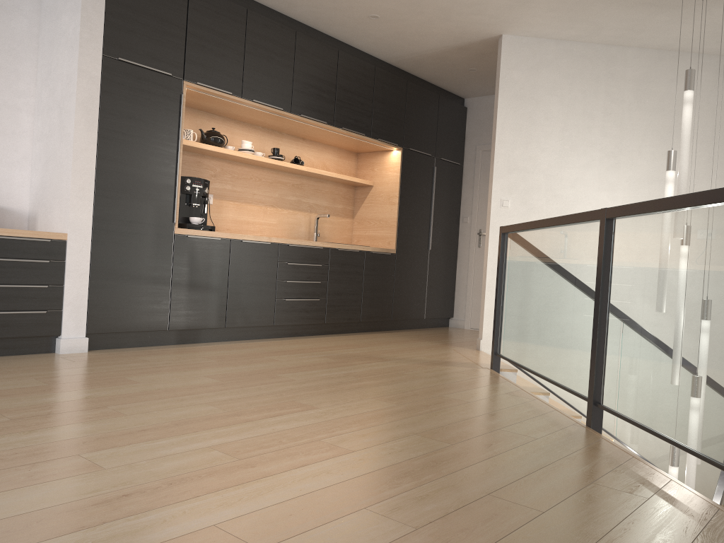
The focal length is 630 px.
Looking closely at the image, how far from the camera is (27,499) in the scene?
1656 millimetres

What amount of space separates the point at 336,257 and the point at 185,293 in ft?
5.34

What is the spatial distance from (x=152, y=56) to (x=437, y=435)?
3.22 meters

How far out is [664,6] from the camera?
4579mm

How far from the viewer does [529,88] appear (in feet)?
17.6

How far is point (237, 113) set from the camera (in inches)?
208

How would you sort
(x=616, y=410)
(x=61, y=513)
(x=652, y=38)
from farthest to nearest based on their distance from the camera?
1. (x=652, y=38)
2. (x=616, y=410)
3. (x=61, y=513)

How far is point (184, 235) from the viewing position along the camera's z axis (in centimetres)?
455

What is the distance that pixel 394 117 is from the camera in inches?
249

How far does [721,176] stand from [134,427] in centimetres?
529

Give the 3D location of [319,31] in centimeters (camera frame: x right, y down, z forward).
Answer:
(-38, -211, 552)

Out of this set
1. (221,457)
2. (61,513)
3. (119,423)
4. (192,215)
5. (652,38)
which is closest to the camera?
(61,513)

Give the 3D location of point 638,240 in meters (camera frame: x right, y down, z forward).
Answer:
(1.14, -0.13, 2.58)

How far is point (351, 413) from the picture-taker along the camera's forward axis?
2.84 m

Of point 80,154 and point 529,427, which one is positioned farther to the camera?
point 80,154

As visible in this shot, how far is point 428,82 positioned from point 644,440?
4.21 meters

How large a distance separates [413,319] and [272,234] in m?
1.89

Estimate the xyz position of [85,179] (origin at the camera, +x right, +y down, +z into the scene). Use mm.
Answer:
(-1741, -582, 3954)

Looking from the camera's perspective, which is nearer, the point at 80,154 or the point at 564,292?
the point at 564,292

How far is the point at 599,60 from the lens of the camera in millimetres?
5400

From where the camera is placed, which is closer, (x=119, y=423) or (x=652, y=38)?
(x=119, y=423)

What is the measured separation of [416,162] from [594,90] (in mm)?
1938

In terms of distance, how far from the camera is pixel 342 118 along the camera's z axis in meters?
5.73
